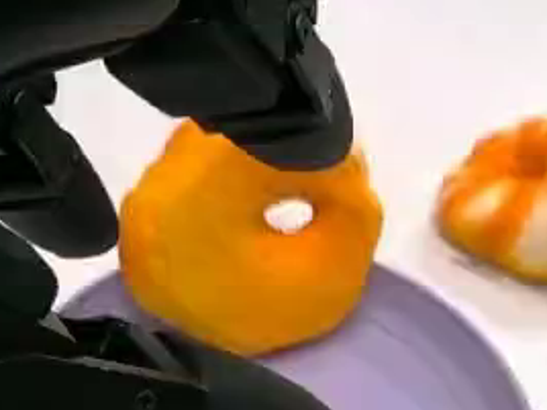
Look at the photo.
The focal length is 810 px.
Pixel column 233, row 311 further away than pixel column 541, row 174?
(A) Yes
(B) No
(B)
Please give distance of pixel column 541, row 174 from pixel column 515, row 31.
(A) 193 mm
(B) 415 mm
(A)
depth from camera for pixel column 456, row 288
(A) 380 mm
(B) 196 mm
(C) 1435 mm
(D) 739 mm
(A)
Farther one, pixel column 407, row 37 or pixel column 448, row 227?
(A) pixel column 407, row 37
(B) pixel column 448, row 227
(A)
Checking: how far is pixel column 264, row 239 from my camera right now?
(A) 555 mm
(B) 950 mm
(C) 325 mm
(C)
